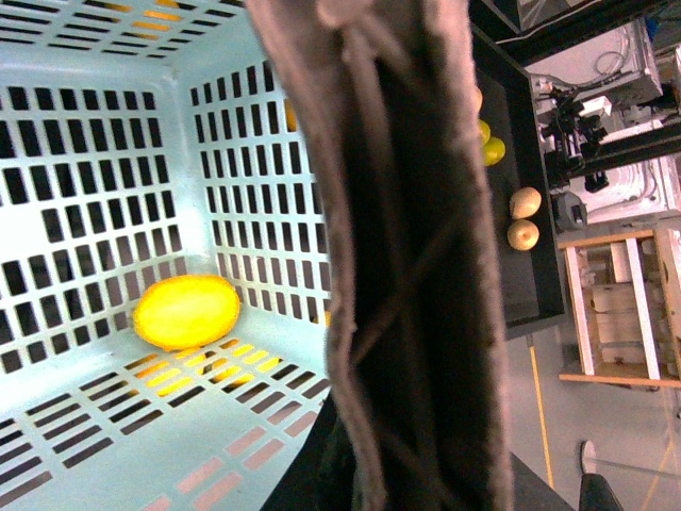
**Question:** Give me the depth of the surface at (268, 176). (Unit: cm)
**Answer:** 29.0 cm

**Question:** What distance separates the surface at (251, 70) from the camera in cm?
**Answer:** 27.1 cm

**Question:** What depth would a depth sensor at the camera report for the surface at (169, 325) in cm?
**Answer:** 29.1 cm

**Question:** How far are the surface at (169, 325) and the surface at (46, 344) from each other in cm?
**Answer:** 7.4 cm

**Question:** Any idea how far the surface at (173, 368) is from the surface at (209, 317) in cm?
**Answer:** 4.1 cm

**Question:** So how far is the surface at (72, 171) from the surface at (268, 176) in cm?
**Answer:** 12.5 cm

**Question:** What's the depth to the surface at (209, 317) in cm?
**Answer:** 30.4 cm

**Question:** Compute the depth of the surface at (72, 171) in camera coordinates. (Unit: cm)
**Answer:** 27.1 cm

